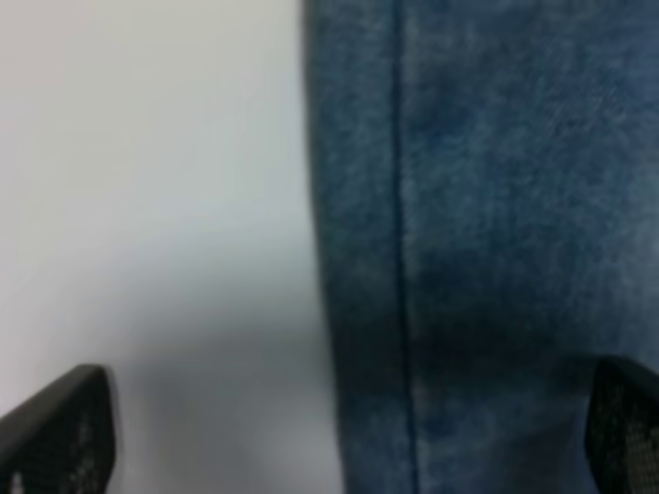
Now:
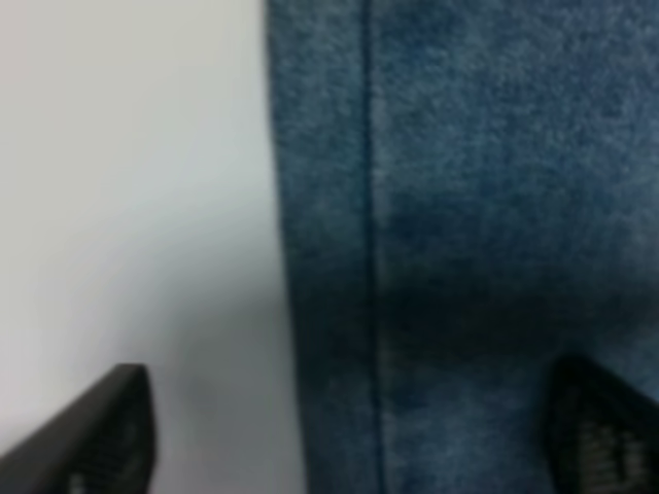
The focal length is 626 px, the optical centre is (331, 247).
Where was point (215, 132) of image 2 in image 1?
[270, 208]
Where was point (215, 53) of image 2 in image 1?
[272, 148]
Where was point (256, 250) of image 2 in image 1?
[302, 300]
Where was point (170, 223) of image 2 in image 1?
[232, 283]
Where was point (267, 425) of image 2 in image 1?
[309, 448]
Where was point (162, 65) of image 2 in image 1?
[230, 160]
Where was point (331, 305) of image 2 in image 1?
[361, 340]
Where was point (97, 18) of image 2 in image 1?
[180, 127]
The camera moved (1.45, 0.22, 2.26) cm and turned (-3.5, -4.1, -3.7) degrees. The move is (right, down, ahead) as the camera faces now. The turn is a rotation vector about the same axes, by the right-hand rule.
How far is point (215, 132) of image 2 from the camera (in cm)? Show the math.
Same point in image 1: (270, 208)
Lens distortion: small
With the camera's turn undone = (270, 208) rotated by (3.5, 4.1, 3.7) degrees = (319, 167)
Shift in x = 319 - 215 = 104 px
Pixels from centre = 319 - 331 = -12 px
Depth = (focal length * move right - pixels from centre * move ahead) / shift = (626 * 1.45 - (-12) * 2.26) / 104 = (907.7 - (-27.12)) / 104 = 934.82 / 104 = 9.0 cm
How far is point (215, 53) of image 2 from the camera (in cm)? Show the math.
Same point in image 1: (272, 148)
Lens distortion: small
With the camera's turn undone = (272, 148) rotated by (3.5, 4.1, 3.7) degrees = (324, 107)
Shift in x = 324 - 215 = 109 px
Pixels from centre = 324 - 331 = -7 px
Depth = (focal length * move right - pixels from centre * move ahead) / shift = (626 * 1.45 - (-7) * 2.26) / 109 = (907.7 - (-15.82)) / 109 = 923.52 / 109 = 8.5 cm
